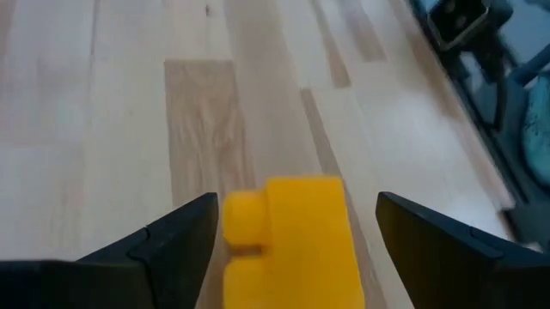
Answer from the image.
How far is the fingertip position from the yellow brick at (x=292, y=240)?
18 millimetres
